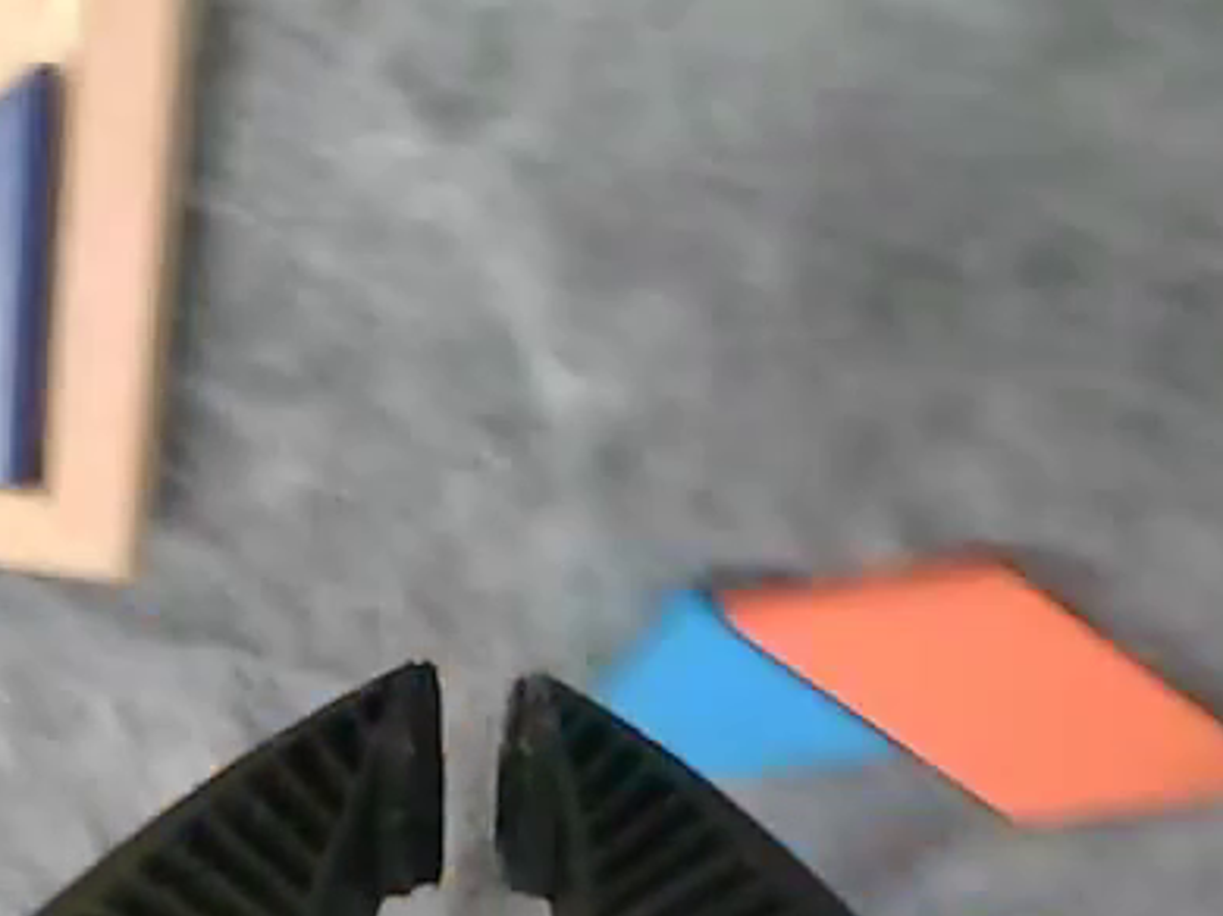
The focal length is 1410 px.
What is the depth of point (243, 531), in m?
0.176
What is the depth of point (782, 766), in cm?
18.1
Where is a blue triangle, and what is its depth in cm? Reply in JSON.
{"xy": [716, 694], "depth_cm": 17.5}
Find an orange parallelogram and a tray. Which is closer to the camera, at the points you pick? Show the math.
Orange parallelogram: pixel (983, 682), depth ≈ 17.3 cm
Tray: pixel (152, 114), depth ≈ 15.2 cm
Compare the depths: 15.2 < 17.3
Answer: tray
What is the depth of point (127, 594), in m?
0.178
